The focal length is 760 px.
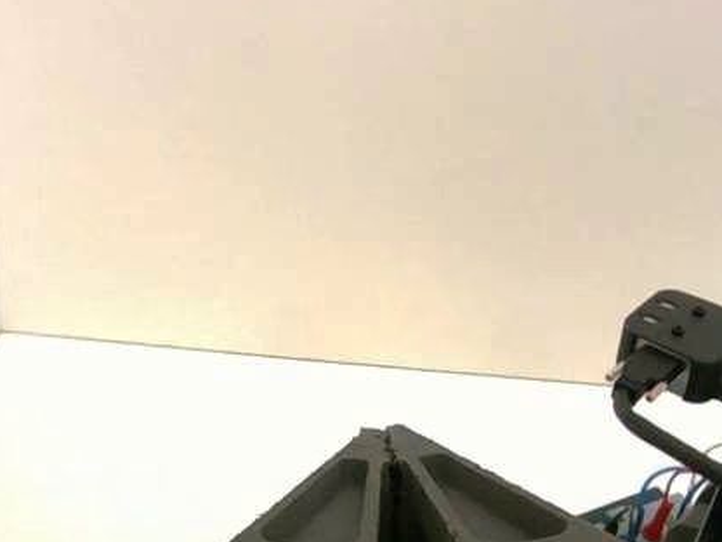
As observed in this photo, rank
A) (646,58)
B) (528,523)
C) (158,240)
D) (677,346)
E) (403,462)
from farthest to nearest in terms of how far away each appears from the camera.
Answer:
1. (158,240)
2. (646,58)
3. (677,346)
4. (403,462)
5. (528,523)

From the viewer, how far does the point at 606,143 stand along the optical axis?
0.61 m

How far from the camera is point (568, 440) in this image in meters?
0.65

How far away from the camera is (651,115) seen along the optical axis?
60.2 cm

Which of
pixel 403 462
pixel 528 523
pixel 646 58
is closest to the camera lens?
pixel 528 523

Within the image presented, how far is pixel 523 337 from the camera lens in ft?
2.27

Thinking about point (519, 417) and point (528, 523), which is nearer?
point (528, 523)

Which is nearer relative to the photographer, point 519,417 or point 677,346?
point 677,346

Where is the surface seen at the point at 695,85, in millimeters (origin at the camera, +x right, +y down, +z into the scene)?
(254, -140, 592)

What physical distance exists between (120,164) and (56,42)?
10.3 cm

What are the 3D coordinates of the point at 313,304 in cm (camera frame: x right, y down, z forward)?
(-4.4, 3.2, 68.2)

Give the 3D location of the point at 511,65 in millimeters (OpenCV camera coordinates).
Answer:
(113, -155, 587)

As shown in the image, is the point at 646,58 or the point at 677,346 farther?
the point at 646,58

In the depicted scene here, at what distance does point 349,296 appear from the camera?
678mm

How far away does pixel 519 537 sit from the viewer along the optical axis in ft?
0.29

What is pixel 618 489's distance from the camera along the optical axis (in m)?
0.60

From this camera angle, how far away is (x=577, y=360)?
704 mm

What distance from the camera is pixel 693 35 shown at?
22.68 inches

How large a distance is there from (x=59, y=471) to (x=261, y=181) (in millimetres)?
278

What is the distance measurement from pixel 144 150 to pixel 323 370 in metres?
0.25

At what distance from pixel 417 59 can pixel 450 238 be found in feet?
0.50

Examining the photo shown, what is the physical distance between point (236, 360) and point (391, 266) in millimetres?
168

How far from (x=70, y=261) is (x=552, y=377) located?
0.46 meters
